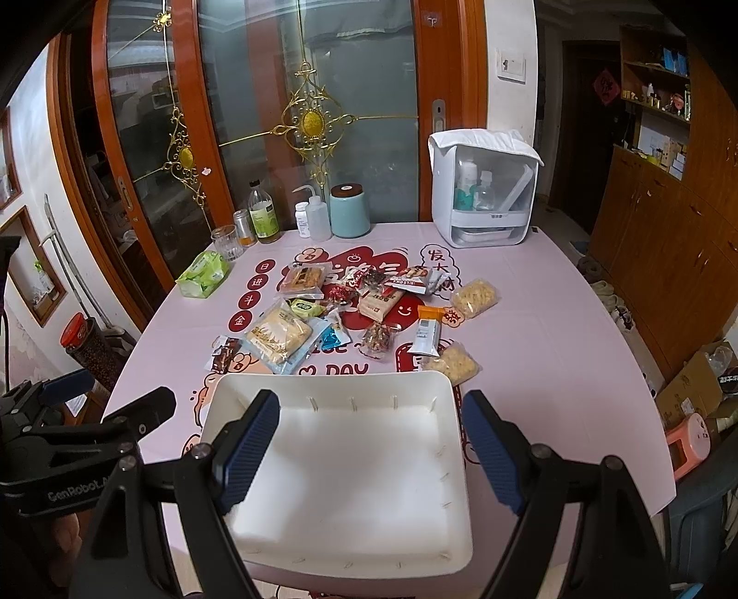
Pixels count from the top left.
Quick one: depth of the white bar at (426, 336), in centimetres? Number only. 46.5
Between the empty white bin at (341, 466) and the surface at (545, 154), which is nearer the lens? empty white bin at (341, 466)
What is the depth value of the surface at (556, 347), in centimetres? Number only. 45.3
Is the surface at (548, 418) nearer than 20 centimetres to the camera or not? Yes or no? No.
Give me the difference in range between the surface at (540, 198) and the surface at (295, 255), the first being farther. Report lengths in centimetres. Number only. 219.3
Order the surface at (457, 133) and the surface at (362, 514) by distance to the camera: which is closest? surface at (362, 514)
How far is it from the empty white bin at (341, 466) over to the white bar at (426, 336), in centimetres? Number only. 24.8
I'd like to know the distance between the surface at (540, 198) and the surface at (362, 514). Report lengths in centimetres. Number only. 387.0
